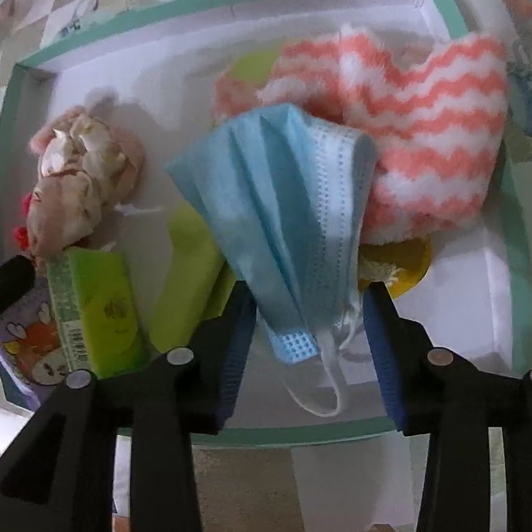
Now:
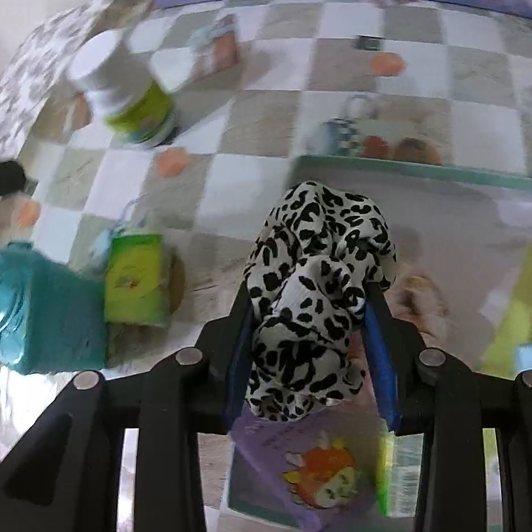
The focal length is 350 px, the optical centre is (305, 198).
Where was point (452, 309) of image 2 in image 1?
[148, 151]
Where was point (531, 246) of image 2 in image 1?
[240, 62]
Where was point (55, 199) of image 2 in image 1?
out of view
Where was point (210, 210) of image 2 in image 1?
out of view
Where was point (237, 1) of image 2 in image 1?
out of view
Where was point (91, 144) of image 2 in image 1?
out of view
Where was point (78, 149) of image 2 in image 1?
out of view
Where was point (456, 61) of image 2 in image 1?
out of view
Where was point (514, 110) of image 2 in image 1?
out of view
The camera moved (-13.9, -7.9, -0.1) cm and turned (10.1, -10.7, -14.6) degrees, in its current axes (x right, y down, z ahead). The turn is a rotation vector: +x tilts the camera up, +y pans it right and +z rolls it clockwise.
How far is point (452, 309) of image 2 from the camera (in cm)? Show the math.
Match in image 1: (148, 151)
Lens distortion: too large to triangulate
Depth by eye ≈ 19.7 cm
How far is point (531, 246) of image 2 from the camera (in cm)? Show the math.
Match in image 1: (240, 62)
Lens distortion: too large to triangulate
Depth by eye ≈ 20.2 cm
